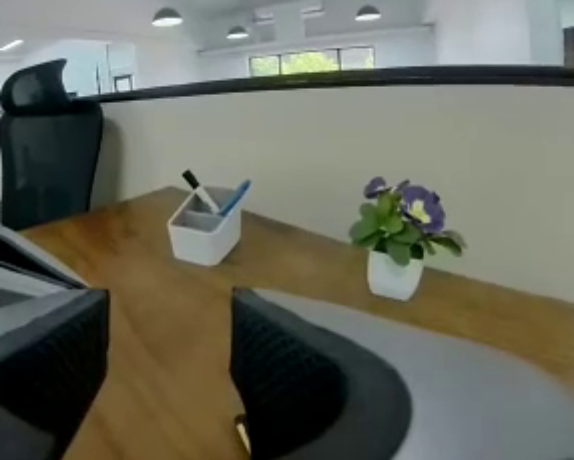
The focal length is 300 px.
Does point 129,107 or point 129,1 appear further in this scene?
point 129,1

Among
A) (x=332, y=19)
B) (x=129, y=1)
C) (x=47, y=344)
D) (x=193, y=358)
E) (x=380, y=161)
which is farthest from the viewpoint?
(x=332, y=19)

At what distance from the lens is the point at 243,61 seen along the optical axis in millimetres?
5230

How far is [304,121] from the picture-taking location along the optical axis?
65.0 centimetres

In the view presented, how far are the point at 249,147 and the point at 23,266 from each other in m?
0.621

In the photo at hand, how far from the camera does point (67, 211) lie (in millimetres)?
752

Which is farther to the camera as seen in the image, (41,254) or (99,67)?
(99,67)

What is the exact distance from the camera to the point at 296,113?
0.647 meters

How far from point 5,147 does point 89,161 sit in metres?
0.455

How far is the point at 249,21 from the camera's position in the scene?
493.5 cm

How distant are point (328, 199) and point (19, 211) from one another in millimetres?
986

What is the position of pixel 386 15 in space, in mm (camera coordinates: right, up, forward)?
(2131, 3727, 4944)

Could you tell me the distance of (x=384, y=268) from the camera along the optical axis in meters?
0.406

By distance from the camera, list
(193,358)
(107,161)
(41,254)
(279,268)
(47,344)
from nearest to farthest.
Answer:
(47,344), (41,254), (193,358), (279,268), (107,161)

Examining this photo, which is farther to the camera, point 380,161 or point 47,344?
point 380,161

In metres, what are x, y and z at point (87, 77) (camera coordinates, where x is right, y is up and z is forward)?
(-3.511, 2.678, 4.165)

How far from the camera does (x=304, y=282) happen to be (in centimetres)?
46.2

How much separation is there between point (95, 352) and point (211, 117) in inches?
27.23

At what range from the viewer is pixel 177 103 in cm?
70.5

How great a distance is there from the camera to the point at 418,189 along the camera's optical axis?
0.376m

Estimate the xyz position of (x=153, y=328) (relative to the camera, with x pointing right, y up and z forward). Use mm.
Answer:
(-152, -127, 353)

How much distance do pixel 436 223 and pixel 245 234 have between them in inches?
13.18

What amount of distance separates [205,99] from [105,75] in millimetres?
5308
